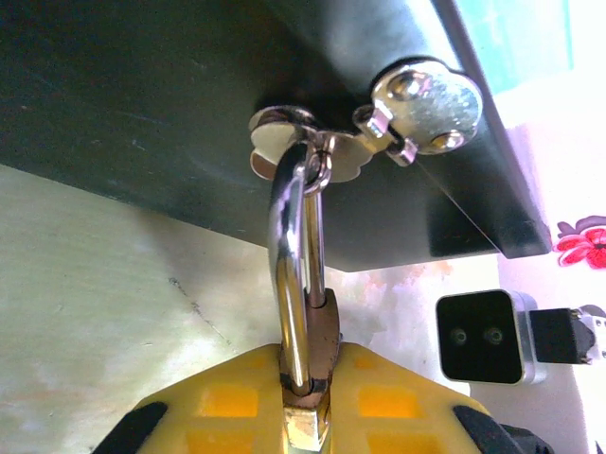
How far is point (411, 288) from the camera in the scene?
0.272m

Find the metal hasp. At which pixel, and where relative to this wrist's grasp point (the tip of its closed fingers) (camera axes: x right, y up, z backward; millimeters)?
[312, 150], offset (1, 42, 33)

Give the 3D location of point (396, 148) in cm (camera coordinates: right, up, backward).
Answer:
(1.5, 1.3, -6.1)

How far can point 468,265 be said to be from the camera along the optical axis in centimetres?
41.8

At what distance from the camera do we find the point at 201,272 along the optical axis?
0.123 m

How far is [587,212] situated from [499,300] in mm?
537

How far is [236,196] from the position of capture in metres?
0.095

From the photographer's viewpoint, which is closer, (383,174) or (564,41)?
(383,174)

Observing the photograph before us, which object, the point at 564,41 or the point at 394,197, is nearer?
the point at 394,197

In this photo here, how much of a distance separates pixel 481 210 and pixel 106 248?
0.325 feet

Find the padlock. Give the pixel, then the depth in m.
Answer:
(326, 330), 0.082 m

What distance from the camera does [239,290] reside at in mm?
136

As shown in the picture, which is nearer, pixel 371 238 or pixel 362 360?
pixel 362 360

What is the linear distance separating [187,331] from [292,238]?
7.5 cm

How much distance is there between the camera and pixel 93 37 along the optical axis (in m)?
0.050

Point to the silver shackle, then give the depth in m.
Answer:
(293, 274), 0.059 m

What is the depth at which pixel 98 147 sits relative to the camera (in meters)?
0.075

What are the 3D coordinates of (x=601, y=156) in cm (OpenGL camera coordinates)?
(46.9, 11.0, -57.8)

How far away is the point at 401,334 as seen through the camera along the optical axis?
0.247 meters
